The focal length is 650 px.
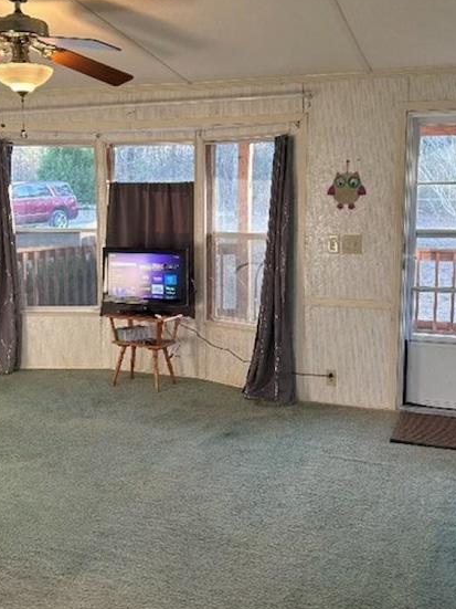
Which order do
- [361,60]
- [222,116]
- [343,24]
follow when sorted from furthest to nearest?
[222,116]
[361,60]
[343,24]

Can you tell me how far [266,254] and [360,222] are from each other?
69 centimetres

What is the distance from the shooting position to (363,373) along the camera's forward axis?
461cm

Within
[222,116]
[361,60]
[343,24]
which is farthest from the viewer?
[222,116]

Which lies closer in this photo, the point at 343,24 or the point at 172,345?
the point at 343,24

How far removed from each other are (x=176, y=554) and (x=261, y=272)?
8.69 ft

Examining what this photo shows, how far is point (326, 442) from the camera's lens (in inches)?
153

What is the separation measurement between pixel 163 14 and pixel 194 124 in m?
1.76

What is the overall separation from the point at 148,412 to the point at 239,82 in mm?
2448

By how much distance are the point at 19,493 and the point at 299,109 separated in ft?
10.1

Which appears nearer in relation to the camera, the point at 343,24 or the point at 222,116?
the point at 343,24

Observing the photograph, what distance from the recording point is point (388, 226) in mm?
4429

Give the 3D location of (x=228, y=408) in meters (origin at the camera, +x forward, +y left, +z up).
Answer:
(4.53, 0.00, -0.73)

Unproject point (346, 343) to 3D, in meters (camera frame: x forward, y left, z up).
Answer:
(4.63, -0.84, -0.28)

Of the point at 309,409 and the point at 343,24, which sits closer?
the point at 343,24

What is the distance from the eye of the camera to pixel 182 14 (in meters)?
3.14

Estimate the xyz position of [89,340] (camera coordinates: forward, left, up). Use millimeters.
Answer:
(5530, 1188, -313)

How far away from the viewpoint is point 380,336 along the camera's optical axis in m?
4.54

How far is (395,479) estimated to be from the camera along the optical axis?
3379 millimetres

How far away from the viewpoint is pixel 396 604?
2314 millimetres

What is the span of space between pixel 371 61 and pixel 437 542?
2818 millimetres

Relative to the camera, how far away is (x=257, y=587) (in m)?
2.40

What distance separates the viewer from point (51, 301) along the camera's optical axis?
5597mm
